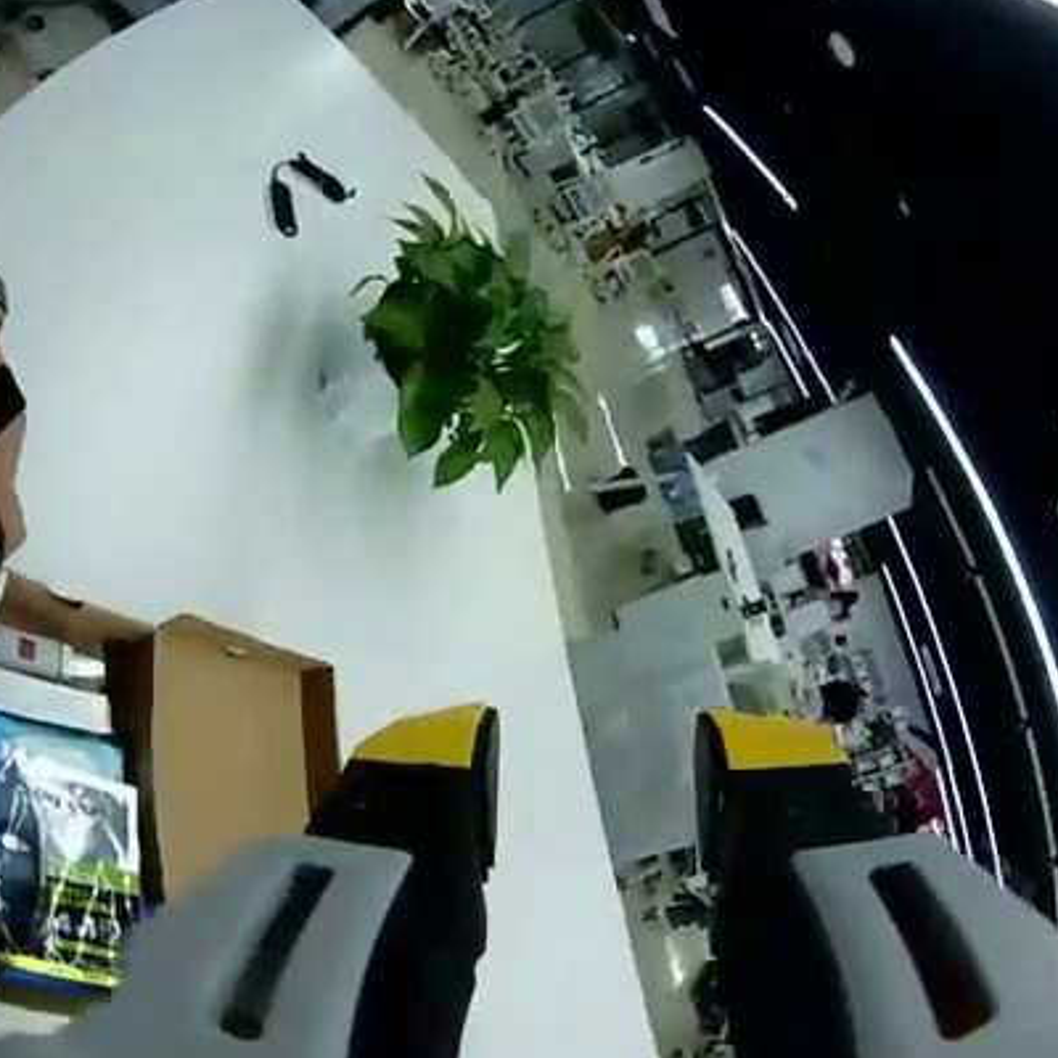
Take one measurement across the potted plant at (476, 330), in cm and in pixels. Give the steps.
True size ≈ 22.1 cm
Edge pixels: (379, 361), (551, 307)
Size in the image = sqrt((551 - 379)^2 + (361 - 307)^2) = 180 px
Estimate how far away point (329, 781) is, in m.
0.373
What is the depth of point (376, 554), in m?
0.684
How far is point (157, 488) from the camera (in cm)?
42.4
